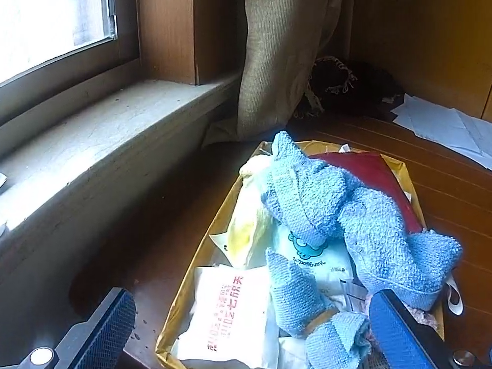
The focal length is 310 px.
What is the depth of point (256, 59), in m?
0.368
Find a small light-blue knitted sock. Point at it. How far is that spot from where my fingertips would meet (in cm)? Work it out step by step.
Where the fingertips would meet: pixel (251, 284), depth ≈ 13.1 cm
Small light-blue knitted sock: pixel (306, 192), depth ≈ 21.4 cm
Ahead = object depth − fingertip depth = 21.4 − 13.1 = 8.3 cm
Right of the fingertips ≈ 3.8 cm
Down from the fingertips ≈ -4.2 cm
Distance = √(ahead² + right² + down²) = √(8.3² + 3.8² + (-4.2)²) = 10.0 cm
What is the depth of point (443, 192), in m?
0.394
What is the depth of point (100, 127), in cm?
28.8
